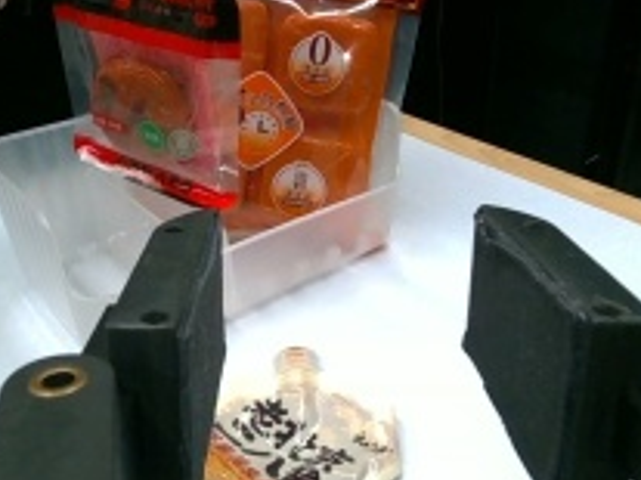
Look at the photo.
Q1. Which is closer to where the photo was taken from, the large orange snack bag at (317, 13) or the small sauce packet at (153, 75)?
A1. small sauce packet

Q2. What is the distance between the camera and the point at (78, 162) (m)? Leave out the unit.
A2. 0.422

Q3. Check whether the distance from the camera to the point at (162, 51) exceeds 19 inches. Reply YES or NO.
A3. NO

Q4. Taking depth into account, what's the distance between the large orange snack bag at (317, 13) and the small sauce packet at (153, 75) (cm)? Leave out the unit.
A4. 12.5

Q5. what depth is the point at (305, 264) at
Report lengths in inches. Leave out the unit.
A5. 15.9

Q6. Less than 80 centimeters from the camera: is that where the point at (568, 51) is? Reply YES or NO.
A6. NO

